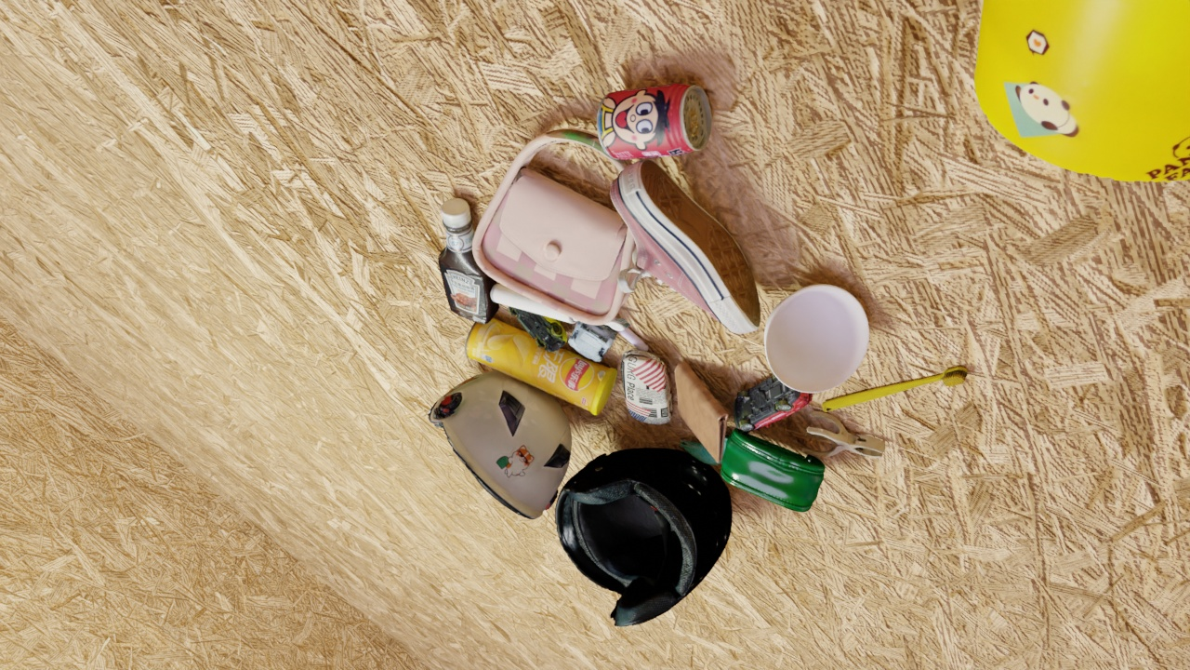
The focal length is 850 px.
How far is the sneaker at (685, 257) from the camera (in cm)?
90.6
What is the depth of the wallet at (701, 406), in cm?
113.5
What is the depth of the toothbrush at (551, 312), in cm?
108.9
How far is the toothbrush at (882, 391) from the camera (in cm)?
98.8
